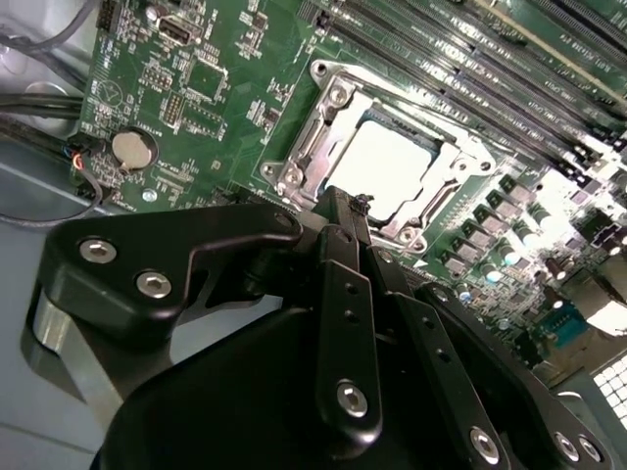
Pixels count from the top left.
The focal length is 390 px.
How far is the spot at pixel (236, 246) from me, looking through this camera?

0.094 m.

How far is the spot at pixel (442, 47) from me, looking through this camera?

0.164 m.

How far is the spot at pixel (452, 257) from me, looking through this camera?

0.217 m.

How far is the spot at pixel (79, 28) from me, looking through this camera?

0.185 m.

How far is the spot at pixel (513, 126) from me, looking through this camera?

0.180 m.

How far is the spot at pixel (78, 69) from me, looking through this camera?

0.196 m.

